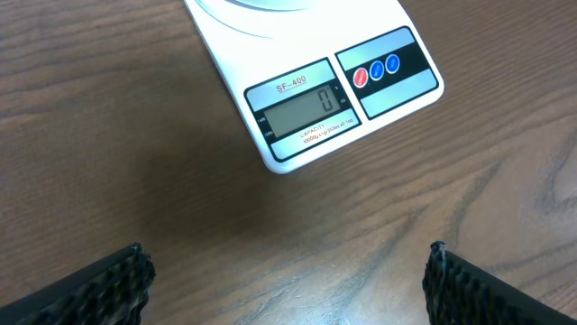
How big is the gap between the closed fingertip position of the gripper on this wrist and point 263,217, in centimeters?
10.4

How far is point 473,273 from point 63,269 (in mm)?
215

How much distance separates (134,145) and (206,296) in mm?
111

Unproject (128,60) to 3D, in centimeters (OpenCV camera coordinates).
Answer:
(-12.1, -7.6, 21.6)

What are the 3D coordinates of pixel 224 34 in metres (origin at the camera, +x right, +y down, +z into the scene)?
(-0.046, -0.090, 0.204)

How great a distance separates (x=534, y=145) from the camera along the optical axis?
23.4 cm

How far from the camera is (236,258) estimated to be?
189 mm

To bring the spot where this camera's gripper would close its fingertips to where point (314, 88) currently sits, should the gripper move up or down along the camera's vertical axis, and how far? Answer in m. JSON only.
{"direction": "up", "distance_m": 0.086}

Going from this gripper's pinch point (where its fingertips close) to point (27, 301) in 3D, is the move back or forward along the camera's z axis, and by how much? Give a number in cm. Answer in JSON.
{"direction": "back", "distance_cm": 3.6}

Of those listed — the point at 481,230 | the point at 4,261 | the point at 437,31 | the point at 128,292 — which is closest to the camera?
the point at 128,292

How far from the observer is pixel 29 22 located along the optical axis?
0.711ft

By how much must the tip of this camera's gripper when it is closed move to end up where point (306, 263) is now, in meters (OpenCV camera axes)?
(0.011, 0.032, 0.097)

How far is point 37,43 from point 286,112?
0.191 metres

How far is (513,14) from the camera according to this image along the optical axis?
26.8 cm

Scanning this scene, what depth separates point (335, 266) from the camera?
0.636ft

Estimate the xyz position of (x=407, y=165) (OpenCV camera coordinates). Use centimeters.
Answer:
(8.6, 0.2, 21.7)

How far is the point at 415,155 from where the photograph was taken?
0.220 m

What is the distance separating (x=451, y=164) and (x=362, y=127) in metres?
0.077

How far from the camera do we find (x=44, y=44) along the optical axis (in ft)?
0.700

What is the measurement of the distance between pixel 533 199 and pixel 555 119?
7.6cm

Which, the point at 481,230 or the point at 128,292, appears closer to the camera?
the point at 128,292

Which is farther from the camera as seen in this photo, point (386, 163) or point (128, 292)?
point (386, 163)

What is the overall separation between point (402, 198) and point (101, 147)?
213 millimetres

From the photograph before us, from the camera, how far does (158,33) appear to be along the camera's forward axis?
0.225 meters

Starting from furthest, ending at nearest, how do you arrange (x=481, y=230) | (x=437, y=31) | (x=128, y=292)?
1. (x=437, y=31)
2. (x=481, y=230)
3. (x=128, y=292)

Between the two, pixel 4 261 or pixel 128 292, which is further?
pixel 4 261

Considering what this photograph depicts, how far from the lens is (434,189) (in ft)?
0.704
